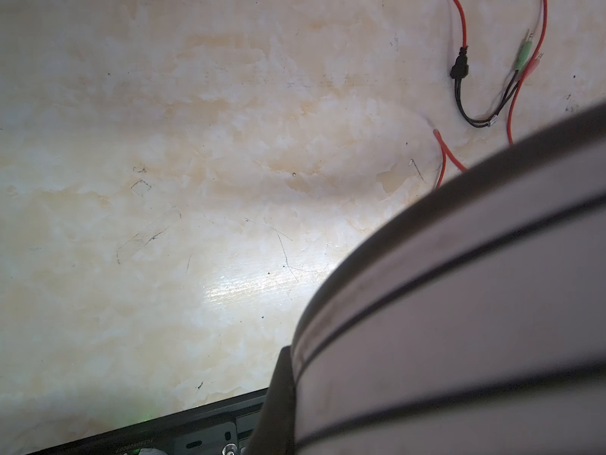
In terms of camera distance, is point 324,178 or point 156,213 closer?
point 156,213

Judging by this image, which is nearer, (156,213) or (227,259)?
(156,213)

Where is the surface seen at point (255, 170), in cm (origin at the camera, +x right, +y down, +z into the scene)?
(-4.8, -5.4, 25.4)

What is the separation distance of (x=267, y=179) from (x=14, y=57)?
0.696ft

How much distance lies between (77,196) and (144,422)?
22.5cm

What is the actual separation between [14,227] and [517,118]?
1.824 feet

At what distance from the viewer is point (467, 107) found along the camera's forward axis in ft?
1.016

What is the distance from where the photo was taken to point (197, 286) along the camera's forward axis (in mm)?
261

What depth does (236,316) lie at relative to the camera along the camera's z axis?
0.280m

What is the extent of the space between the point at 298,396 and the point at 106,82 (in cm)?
26.3

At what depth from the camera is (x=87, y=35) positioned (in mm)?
196

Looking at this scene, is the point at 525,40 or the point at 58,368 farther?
the point at 525,40

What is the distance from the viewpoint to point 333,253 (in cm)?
29.8

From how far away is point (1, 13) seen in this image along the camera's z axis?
0.180m

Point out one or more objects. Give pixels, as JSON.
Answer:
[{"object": "orange-red cable", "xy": [463, 27]}]

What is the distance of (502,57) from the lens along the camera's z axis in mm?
310

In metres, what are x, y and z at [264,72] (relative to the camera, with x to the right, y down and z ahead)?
(-0.037, -0.139, 0.238)

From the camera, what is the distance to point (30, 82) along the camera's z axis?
193 mm
